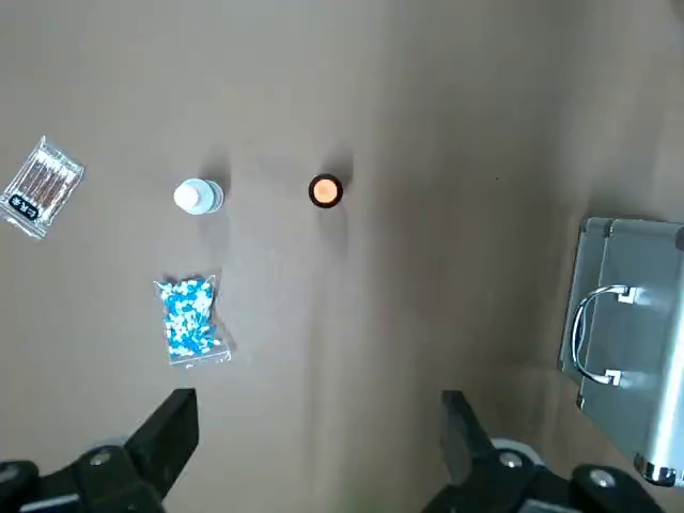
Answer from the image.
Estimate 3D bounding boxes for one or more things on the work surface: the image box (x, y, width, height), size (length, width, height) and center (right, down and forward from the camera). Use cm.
white bottle: [173, 178, 50, 37], [4.1, 3.7, 10.0], [-18.4, -8.0, 54.8] cm
bag of blue-white capsules: [155, 275, 76, 93], [13.3, 9.1, 1.7], [-22.1, 9.8, 61.4] cm

